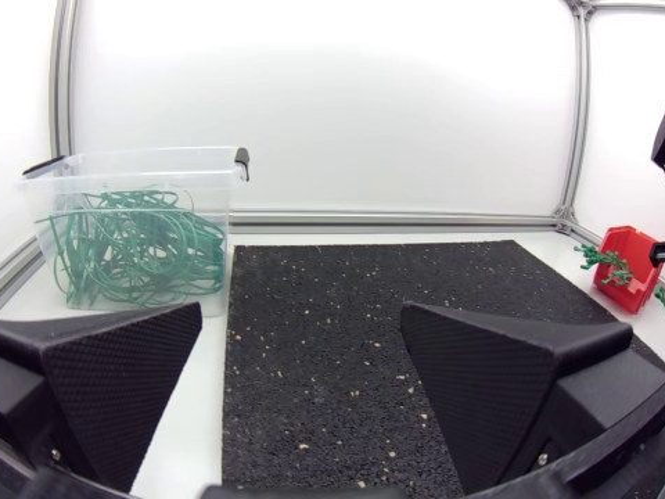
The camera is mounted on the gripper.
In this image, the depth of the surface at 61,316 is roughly 278mm.
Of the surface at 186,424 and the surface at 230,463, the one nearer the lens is the surface at 230,463.
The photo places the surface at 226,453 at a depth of 186mm.
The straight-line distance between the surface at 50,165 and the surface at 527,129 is 1020mm.
